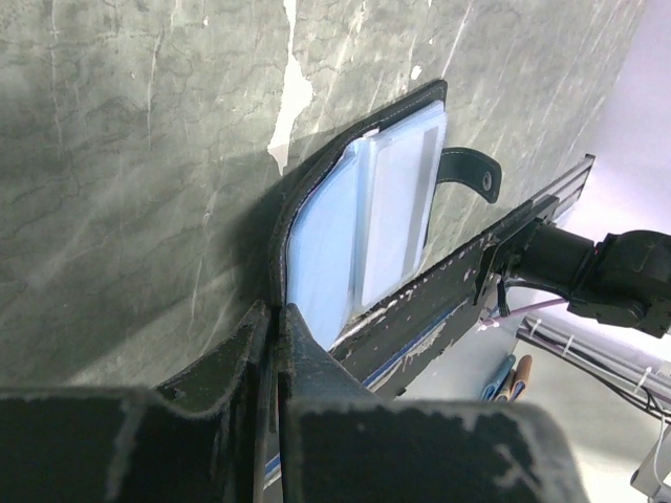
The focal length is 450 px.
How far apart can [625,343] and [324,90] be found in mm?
796

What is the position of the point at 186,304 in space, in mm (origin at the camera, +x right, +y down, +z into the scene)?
(-51, 18, 152)

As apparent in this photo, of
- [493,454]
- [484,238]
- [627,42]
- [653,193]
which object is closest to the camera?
[493,454]

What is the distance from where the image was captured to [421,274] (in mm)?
327

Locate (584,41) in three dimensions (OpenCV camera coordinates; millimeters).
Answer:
(213, -181, 407)

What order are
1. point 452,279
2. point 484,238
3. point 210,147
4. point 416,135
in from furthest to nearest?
point 484,238 > point 452,279 > point 416,135 > point 210,147

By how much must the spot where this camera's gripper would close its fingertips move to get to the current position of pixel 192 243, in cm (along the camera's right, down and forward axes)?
(-2.7, -2.1, -0.5)

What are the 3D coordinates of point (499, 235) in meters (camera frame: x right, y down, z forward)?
(0.151, -0.015, 0.433)

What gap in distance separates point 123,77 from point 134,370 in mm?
93

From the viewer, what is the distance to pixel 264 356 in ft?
0.341

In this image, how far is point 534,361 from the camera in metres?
0.889

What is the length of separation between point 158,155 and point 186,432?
0.097 metres

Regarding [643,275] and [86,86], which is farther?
[643,275]

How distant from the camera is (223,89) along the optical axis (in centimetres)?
13.0

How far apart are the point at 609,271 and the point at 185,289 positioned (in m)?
0.404

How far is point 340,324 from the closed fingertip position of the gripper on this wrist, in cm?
8.7

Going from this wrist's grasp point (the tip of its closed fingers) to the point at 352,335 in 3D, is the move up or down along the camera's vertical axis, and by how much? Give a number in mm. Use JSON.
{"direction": "down", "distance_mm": 32}

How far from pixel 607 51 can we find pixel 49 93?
558 mm

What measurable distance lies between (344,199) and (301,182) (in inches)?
0.95

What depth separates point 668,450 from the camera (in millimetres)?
757

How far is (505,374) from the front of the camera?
82.5 centimetres

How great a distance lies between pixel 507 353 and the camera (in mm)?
835

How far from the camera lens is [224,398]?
2.79 inches

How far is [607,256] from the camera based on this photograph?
433mm

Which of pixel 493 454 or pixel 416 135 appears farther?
pixel 416 135

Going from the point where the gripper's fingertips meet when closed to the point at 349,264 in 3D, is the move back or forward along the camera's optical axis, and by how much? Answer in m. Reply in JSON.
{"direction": "forward", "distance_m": 0.066}

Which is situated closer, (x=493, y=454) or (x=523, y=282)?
(x=493, y=454)
